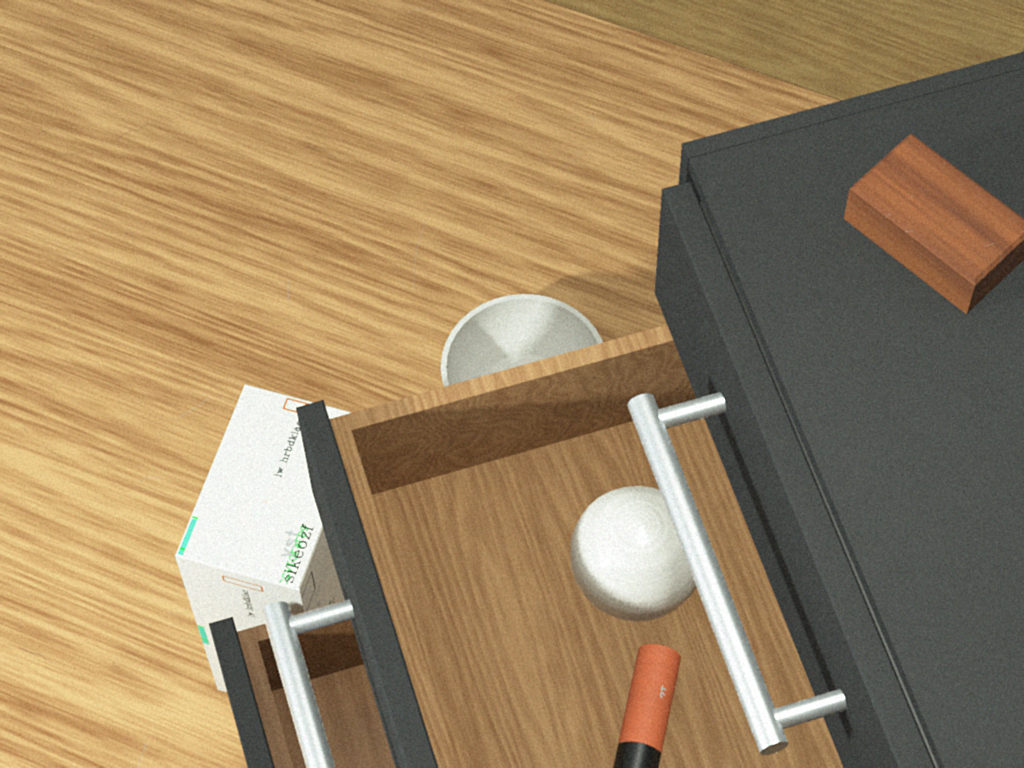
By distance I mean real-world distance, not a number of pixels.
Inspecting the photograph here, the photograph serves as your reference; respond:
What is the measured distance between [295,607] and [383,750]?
3.33 inches

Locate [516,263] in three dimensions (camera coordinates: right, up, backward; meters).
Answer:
(0.003, 0.072, -1.460)

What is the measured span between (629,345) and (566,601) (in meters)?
0.113

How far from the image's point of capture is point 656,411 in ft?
3.082

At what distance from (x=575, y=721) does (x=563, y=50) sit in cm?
62.3

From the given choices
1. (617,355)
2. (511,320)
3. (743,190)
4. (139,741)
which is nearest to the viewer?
(743,190)

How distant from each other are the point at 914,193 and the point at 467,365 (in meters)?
0.539

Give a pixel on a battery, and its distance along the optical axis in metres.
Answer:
(648, 707), 1.003 metres

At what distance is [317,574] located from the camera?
1.201 metres

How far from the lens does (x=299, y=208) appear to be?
148.1 cm

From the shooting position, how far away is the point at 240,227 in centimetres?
147.5

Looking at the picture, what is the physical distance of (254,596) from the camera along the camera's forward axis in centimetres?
119.4

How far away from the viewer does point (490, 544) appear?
1.060 m

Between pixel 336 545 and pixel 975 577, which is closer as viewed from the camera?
pixel 975 577

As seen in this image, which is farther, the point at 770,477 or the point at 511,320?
the point at 511,320

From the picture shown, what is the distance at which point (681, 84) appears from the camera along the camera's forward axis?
1.522m

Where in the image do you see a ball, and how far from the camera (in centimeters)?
[630,556], 99.7 centimeters

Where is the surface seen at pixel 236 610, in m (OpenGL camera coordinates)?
(-0.137, -0.113, -1.218)

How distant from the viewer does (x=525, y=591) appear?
3.441 feet
